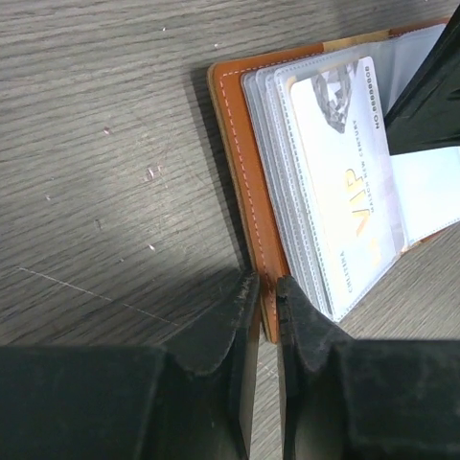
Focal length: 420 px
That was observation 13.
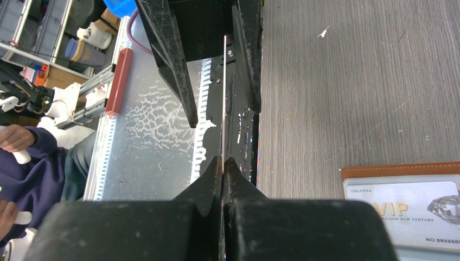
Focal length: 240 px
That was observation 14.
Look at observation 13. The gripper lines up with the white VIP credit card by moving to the right.
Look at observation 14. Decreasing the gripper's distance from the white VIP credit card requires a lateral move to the right.
